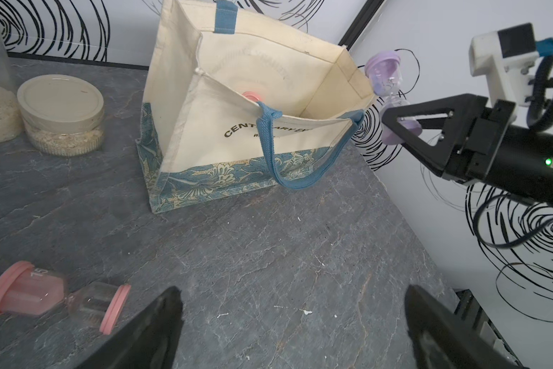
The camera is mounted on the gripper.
Which side of the fingers is the open canvas bag at pixel (212, 119) on, and how far over? Tell me briefly. For the open canvas bag at pixel (212, 119): 8.9 cm left.
The pink hourglass at pixel (55, 294) is on the left or the right of the end effector? Tell me briefly. My answer: left.
How far forward until the jaws are level with the pink hourglass at pixel (55, 294)? Tell me briefly. Still 9.2 cm.
Would the open canvas bag at pixel (212, 119) remain out ahead of the end effector after it moves 10 cm forward? (Y/N) Y
Based on the wrist camera, what up or down move of the end effector aligns it with the open canvas bag at pixel (212, 119)? Answer in a sentence. It's 0.3 cm up.
